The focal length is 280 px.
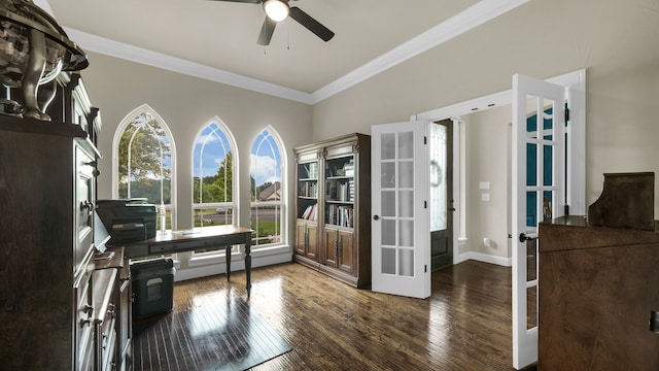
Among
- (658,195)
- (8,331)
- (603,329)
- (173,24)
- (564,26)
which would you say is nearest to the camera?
(8,331)

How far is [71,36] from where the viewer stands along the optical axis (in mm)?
3068

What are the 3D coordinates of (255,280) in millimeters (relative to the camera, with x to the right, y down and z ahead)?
(-1020, 1320, 3840)

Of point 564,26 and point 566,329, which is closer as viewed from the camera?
point 566,329

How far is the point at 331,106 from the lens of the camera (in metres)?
4.77

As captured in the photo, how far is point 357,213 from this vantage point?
3.62 metres

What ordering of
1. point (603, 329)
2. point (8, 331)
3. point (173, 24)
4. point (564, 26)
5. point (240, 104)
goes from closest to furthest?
point (8, 331) < point (603, 329) < point (564, 26) < point (173, 24) < point (240, 104)

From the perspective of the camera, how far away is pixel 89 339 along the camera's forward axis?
3.45 ft

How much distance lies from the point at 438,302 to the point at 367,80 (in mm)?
3074

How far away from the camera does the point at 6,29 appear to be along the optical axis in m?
0.74

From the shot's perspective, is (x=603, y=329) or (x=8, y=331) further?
(x=603, y=329)

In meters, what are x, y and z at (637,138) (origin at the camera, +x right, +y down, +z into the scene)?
(2.13, -0.32, 1.91)

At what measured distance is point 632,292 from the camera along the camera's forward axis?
139 cm

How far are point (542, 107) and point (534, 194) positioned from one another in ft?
2.28

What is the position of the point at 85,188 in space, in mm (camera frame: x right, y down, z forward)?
(-1019, 11, 1160)

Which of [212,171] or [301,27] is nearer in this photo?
[301,27]

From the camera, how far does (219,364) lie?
205cm

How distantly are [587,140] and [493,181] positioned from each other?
260 cm

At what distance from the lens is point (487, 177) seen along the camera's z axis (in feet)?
15.3

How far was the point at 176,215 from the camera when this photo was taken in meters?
3.84

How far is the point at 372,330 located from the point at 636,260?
1.86 m

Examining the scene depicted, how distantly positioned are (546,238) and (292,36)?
10.0ft

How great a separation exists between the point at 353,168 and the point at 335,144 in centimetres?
49
